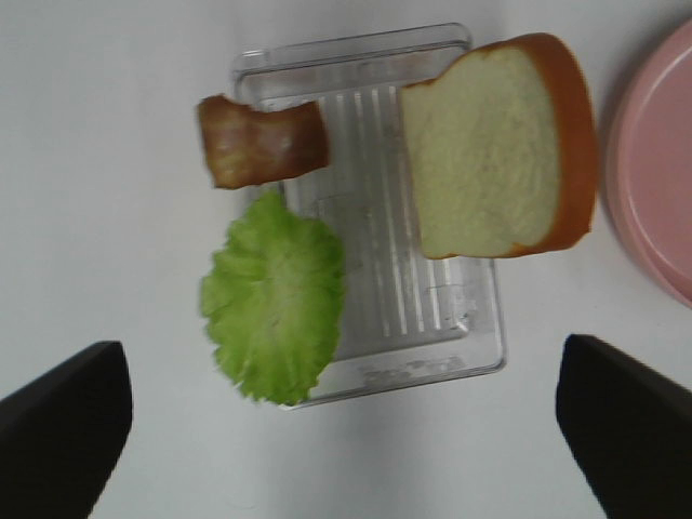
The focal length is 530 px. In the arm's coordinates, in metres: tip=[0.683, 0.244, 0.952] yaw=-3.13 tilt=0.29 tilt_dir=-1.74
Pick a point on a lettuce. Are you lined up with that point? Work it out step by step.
Lettuce: pixel (273, 289)
Where the gripper would land: (318, 259)
Offset right in the picture ≈ -0.026 m
Offset up in the picture ≈ -0.013 m
Picture right, in the arm's axes = (cos(yaw), sin(yaw)) = (cos(-3.13), sin(-3.13)) = (-1.000, -0.012)
Picture up, in the arm's axes = (-sin(yaw), cos(yaw)) = (0.012, -1.000)
Move = offset right · picture right + offset up · picture up = -0.026 · (-1.000, -0.012) + (-0.013) · (0.012, -1.000) = (0.026, 0.013) m
Goal = tip + move = (0.683, 0.244) + (0.026, 0.013) = (0.709, 0.257) m
Length of the move = √(0.026² + 0.013²) = 0.029 m
Lined up (within 0.02 m)? 0.029 ≥ 0.02, so no
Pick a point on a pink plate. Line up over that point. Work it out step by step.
Pink plate: pixel (650, 154)
Where the gripper would land: (318, 259)
Offset right in the picture ≈ 0.210 m
Offset up in the picture ≈ 0.071 m
Picture right, in the arm's axes = (cos(yaw), sin(yaw)) = (cos(-3.13), sin(-3.13)) = (-1.000, -0.012)
Picture up, in the arm's axes = (-sin(yaw), cos(yaw)) = (0.012, -1.000)
Move = offset right · picture right + offset up · picture up = 0.210 · (-1.000, -0.012) + 0.071 · (0.012, -1.000) = (-0.209, -0.074) m
Goal = tip + move = (0.683, 0.244) + (-0.209, -0.074) = (0.474, 0.170) m
Length of the move = √((-0.209)² + (-0.074)²) = 0.222 m
Lined up already (within 0.02 m)? 0.222 ≥ 0.02, so no
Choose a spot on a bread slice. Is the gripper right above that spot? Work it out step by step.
Bread slice: pixel (501, 134)
Where the gripper would land: (318, 259)
Offset right in the picture ≈ 0.078 m
Offset up in the picture ≈ 0.069 m
Picture right, in the arm's axes = (cos(yaw), sin(yaw)) = (cos(-3.13), sin(-3.13)) = (-1.000, -0.012)
Picture up, in the arm's axes = (-sin(yaw), cos(yaw)) = (0.012, -1.000)
Move = offset right · picture right + offset up · picture up = 0.078 · (-1.000, -0.012) + 0.069 · (0.012, -1.000) = (-0.077, -0.070) m
Goal = tip + move = (0.683, 0.244) + (-0.077, -0.070) = (0.606, 0.174) m
Length of the move = √((-0.077)² + (-0.070)²) = 0.104 m
Lined up (within 0.02 m)? 0.104 ≥ 0.02, so no
